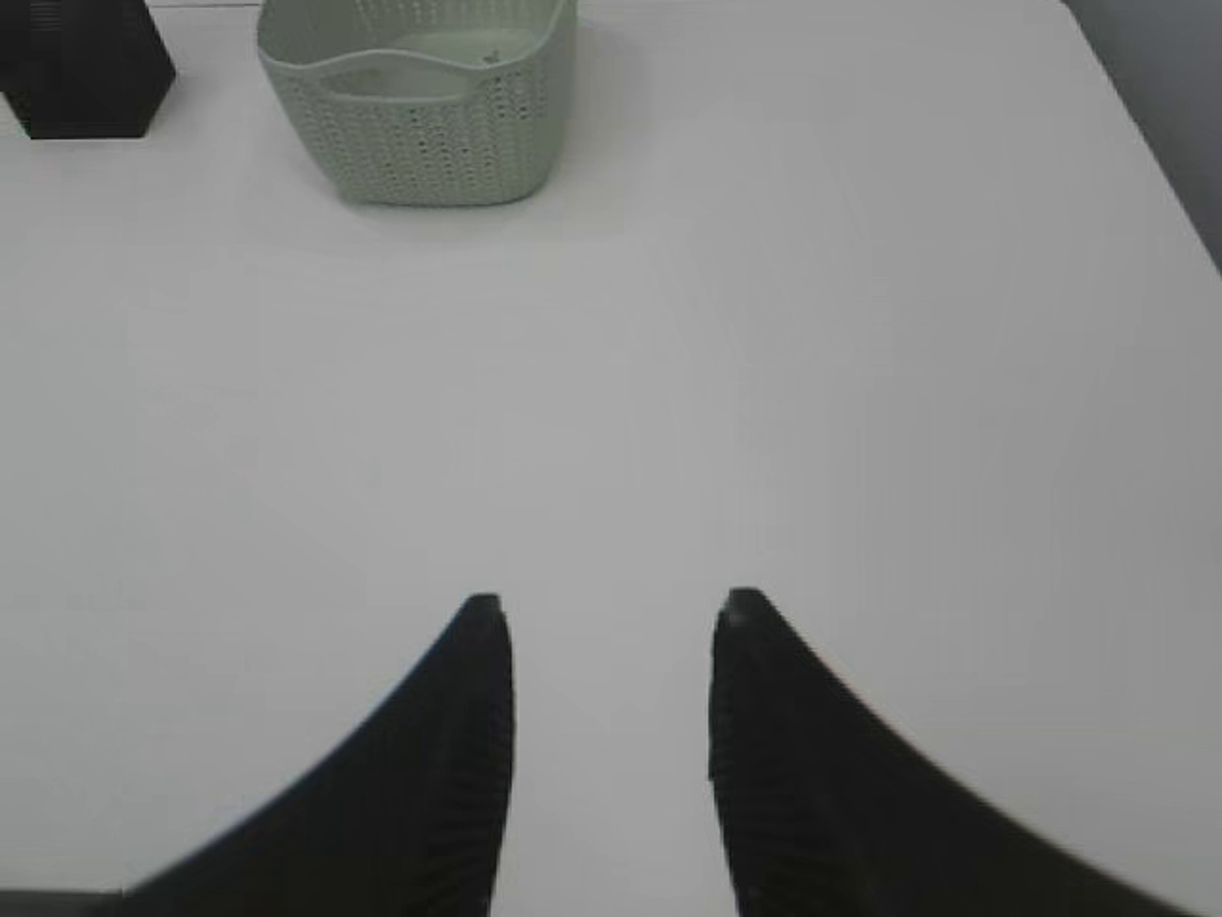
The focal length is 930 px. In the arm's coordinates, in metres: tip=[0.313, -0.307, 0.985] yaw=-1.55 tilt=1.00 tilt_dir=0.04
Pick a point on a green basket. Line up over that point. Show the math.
Green basket: at (422, 125)
Going straight down, the gripper lands at: (621, 870)
Error right in the image ≈ -0.089 m
Error up in the image ≈ 0.332 m
Image right, in the arm's axes = (cos(yaw), sin(yaw)) = (cos(-1.55), sin(-1.55)) = (0.021, -1.000)
Image up, in the arm's axes = (-sin(yaw), cos(yaw)) = (1.000, 0.021)
Move = error right · image right + error up · image up = -0.089 · (0.021, -1.000) + 0.332 · (1.000, 0.021) = (0.330, 0.096) m
Goal = tip + move = (0.313, -0.307) + (0.330, 0.096) = (0.643, -0.211) m
Length of the move = √(0.330² + 0.096²) = 0.344 m
Lined up already (within 0.02 m)? 0.344 ≥ 0.02, so no
